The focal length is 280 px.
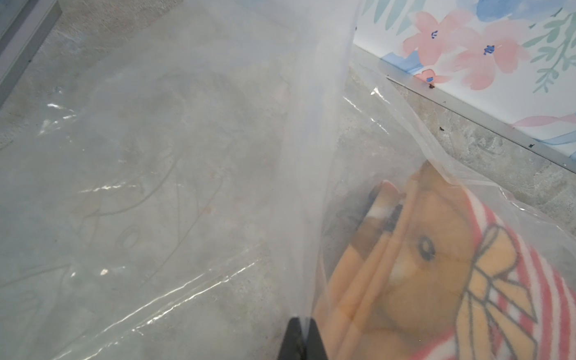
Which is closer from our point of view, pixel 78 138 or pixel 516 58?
pixel 78 138

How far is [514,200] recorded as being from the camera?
334 mm

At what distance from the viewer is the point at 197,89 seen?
0.811ft

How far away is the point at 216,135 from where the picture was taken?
24.2 centimetres

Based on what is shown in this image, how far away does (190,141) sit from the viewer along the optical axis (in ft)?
0.771

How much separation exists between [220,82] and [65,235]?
15.9 centimetres

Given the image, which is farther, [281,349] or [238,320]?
[238,320]

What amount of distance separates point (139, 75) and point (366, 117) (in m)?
0.220

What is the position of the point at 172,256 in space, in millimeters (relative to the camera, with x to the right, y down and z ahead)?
(-85, 53, 212)

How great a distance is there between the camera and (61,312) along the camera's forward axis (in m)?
0.187

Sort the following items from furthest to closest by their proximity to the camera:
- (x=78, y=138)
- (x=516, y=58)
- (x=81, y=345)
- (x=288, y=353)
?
(x=516, y=58) → (x=78, y=138) → (x=81, y=345) → (x=288, y=353)

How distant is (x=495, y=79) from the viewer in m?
0.331

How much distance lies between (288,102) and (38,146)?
195 millimetres

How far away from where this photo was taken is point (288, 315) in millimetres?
226

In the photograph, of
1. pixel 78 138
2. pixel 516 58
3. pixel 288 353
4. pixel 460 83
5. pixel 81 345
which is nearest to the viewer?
pixel 288 353

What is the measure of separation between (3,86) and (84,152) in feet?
0.242

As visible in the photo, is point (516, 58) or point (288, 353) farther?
point (516, 58)

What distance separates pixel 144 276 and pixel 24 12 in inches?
9.06

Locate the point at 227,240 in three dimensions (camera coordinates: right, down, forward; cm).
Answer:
(-4.8, 4.5, 22.6)

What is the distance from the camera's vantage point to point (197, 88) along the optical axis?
0.812ft

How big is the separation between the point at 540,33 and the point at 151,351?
446 mm

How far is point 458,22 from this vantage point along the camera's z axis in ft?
0.926

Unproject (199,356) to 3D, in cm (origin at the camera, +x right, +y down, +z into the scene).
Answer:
(-6.2, 11.7, 20.3)
